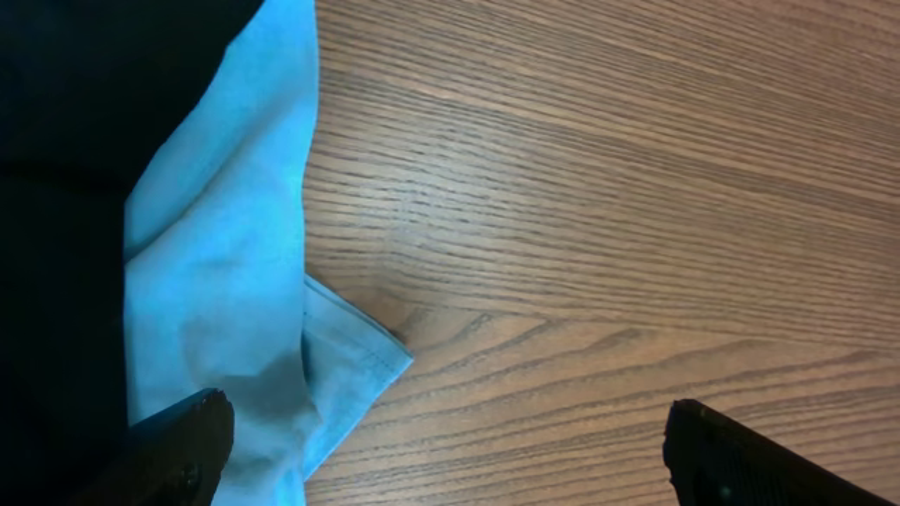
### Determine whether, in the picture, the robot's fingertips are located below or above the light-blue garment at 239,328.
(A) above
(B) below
B

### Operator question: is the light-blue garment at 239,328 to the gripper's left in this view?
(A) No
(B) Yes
B

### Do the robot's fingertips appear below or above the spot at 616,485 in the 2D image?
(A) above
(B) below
A

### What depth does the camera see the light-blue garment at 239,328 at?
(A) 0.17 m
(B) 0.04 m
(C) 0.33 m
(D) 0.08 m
A

